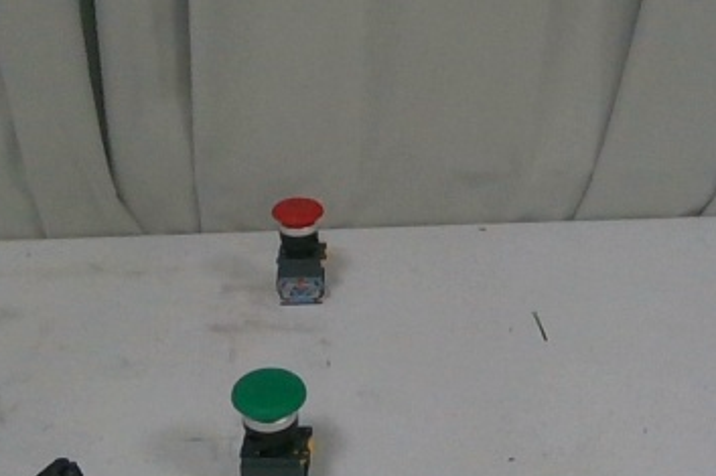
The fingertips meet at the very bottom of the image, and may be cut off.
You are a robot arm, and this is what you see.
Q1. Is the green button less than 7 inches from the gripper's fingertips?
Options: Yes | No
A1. No

